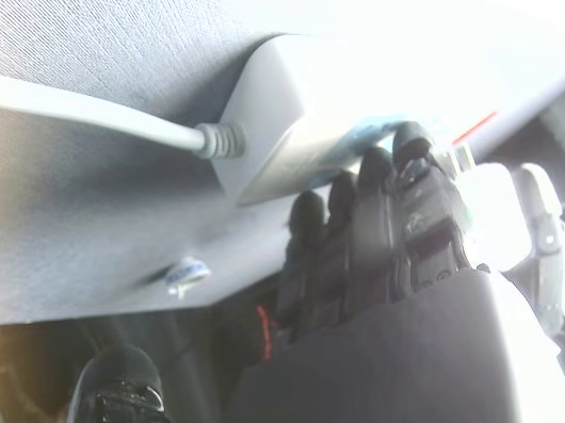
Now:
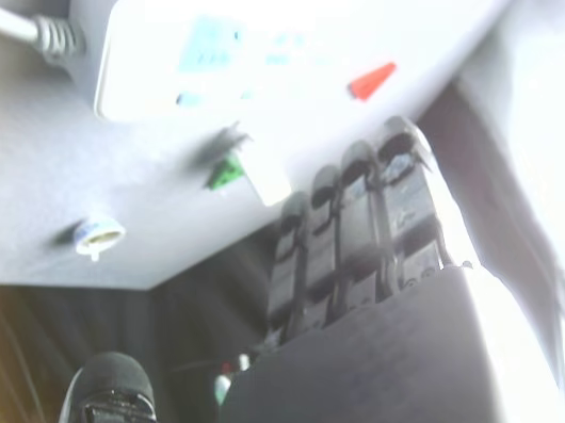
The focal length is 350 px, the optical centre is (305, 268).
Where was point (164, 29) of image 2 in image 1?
[326, 134]
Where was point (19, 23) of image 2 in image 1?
[188, 135]
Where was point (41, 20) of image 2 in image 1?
[208, 130]
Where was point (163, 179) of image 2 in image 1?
[252, 225]
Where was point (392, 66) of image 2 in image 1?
[493, 114]
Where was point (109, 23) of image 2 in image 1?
[281, 139]
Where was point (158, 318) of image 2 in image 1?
[215, 334]
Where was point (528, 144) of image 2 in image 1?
out of view
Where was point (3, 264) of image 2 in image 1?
[98, 303]
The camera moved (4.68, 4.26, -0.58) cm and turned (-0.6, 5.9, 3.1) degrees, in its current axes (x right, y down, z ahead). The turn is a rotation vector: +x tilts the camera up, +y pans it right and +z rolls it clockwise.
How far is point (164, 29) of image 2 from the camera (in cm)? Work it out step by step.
In image 1: (326, 134)
Lens distortion: small
With the camera's turn undone = (326, 134) rotated by (0.6, -5.9, -3.1) degrees = (283, 130)
Shift in x = 283 - 164 = 119 px
Pixels from centre = 283 - 305 = -22 px
Depth = (focal length · move right - pixels from centre · move ahead) / shift = (350 · 4.68 - (-22) · (-0.58)) / 119 = (1638 - 12.76) / 119 = 1625.24 / 119 = 13.7 cm
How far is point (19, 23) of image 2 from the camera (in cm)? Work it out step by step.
In image 1: (188, 135)
Lens distortion: too large to triangulate
Estimated depth ≈ 11.9 cm
